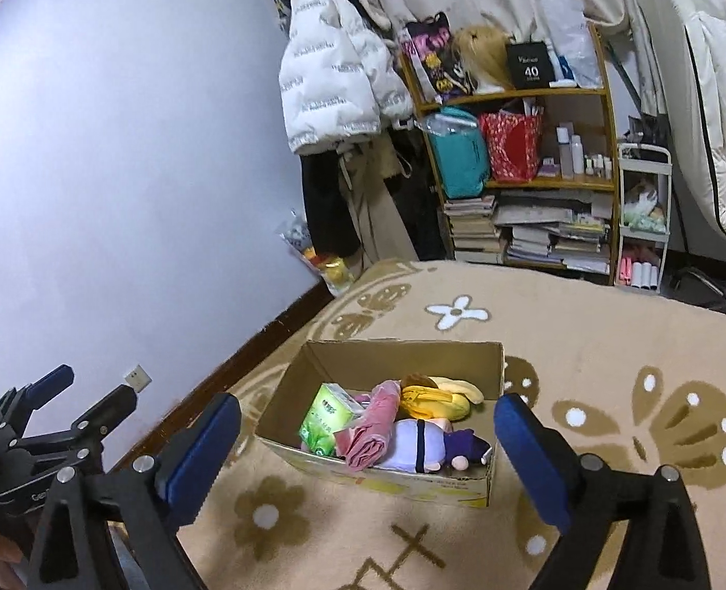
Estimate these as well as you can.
Q1. Say the depth of the point at column 197, row 162.
A1. 1.061 m, roughly.

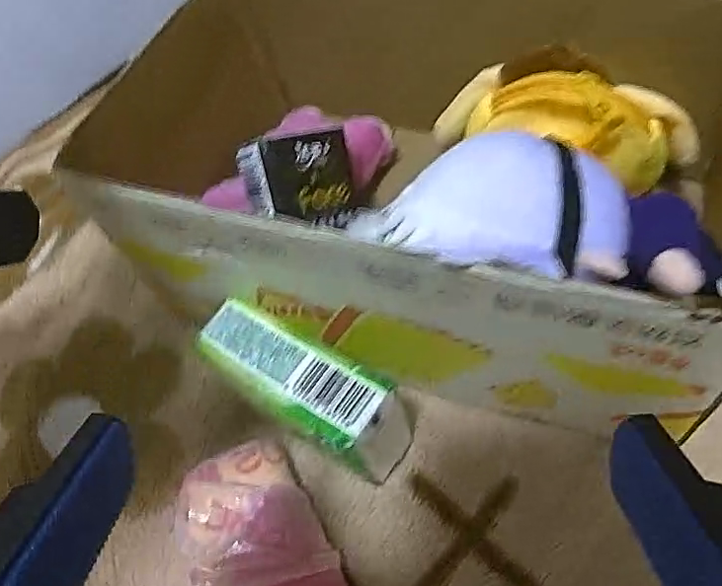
Q2. Say the depth of the point at column 313, row 419.
A2. 0.198 m, roughly.

